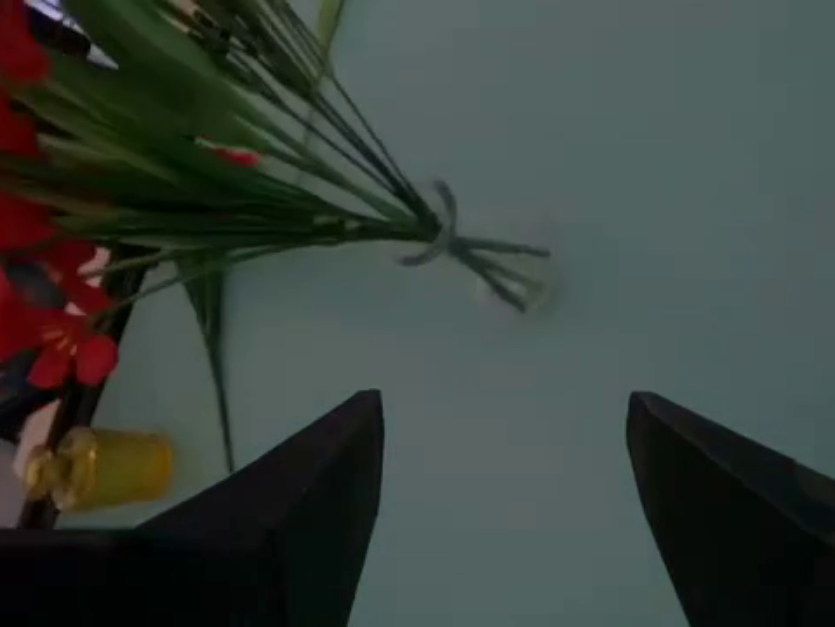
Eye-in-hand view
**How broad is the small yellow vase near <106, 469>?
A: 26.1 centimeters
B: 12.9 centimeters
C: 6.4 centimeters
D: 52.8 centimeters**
C: 6.4 centimeters

